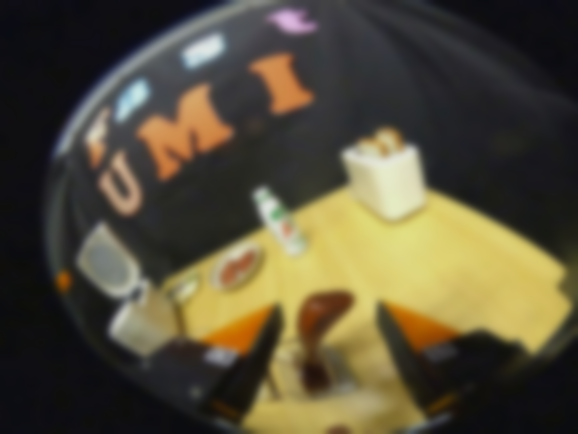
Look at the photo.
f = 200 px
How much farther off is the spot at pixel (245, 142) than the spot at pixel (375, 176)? 28.7 centimeters
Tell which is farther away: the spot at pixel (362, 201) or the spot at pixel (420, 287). the spot at pixel (362, 201)
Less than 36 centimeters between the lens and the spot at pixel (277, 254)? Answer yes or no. no
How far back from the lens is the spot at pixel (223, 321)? 38.1 centimeters
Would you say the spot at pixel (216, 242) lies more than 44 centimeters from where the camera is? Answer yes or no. yes
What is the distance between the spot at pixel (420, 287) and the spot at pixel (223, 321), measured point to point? 42.8 centimeters
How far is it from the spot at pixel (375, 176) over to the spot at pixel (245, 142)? 47.5 centimeters
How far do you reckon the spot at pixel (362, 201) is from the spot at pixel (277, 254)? 28.2 centimeters
